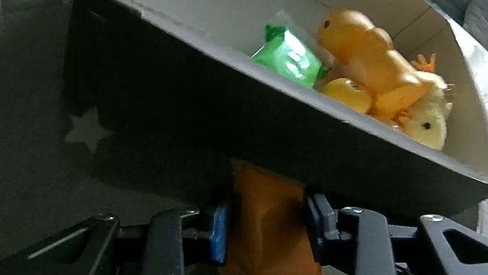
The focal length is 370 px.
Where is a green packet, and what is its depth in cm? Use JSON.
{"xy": [284, 53], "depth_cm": 21.8}
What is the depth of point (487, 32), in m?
1.738
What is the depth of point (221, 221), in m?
0.115
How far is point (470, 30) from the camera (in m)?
1.743
